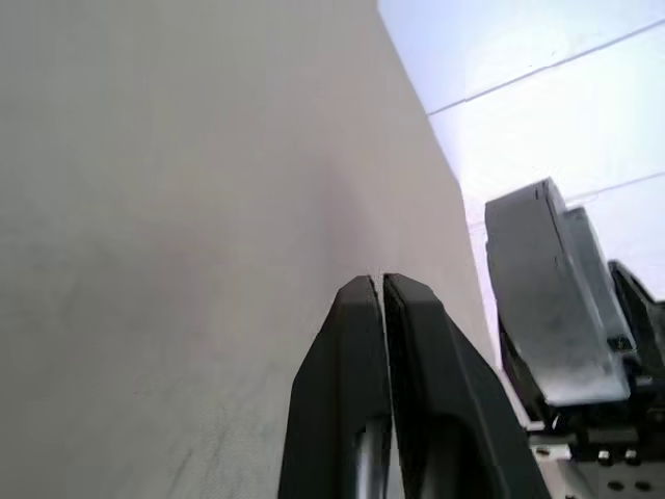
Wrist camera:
The range from the camera to the surface at (306,386) is 66 millimetres.
A string stretched from the surface at (29,342) to the surface at (154,360) would measure 36 millimetres.
The surface at (306,386) and the surface at (189,456) are 86 millimetres apart.
